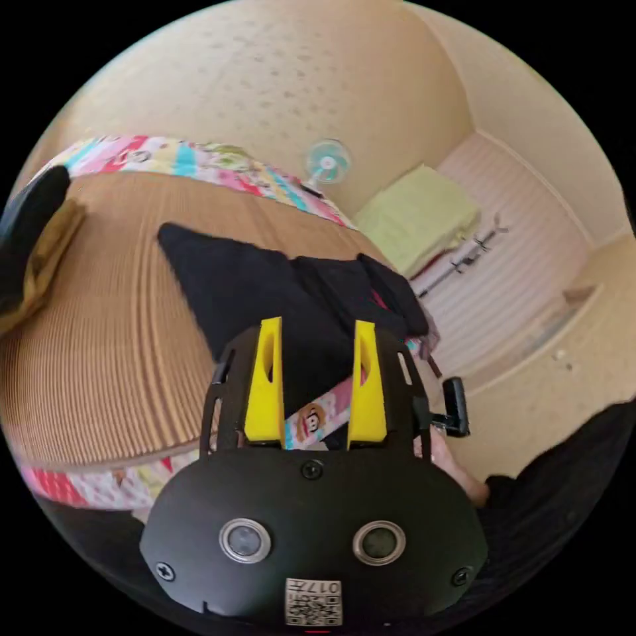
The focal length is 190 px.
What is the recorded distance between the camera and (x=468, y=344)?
2159 millimetres

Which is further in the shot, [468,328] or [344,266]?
[468,328]

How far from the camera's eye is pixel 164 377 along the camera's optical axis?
200 mm

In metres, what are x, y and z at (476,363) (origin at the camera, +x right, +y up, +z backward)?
(2.238, -0.558, -2.111)

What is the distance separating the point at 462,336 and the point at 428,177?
2.203 metres

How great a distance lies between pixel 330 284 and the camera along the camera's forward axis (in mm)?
510

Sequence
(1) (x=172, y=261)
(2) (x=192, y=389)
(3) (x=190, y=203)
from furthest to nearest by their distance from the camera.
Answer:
(3) (x=190, y=203)
(1) (x=172, y=261)
(2) (x=192, y=389)

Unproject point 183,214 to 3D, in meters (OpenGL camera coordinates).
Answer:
(-0.397, 0.316, -0.398)

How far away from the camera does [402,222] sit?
194.3 cm

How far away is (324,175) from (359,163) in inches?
26.27

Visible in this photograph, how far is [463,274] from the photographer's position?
203.5 centimetres

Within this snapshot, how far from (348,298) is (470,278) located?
2.466 m

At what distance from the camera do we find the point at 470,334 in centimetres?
212.2

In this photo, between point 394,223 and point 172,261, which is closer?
point 172,261

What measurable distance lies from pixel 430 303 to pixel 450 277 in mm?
474

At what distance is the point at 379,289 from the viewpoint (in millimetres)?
645

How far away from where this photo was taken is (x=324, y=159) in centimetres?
113.9

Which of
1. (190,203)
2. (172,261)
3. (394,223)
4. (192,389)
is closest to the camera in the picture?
(192,389)

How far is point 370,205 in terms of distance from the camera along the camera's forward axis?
2.111m

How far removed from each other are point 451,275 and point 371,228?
1262mm

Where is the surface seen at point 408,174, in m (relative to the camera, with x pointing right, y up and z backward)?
(1.140, 1.943, -1.802)

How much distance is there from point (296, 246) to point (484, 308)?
8.570 feet
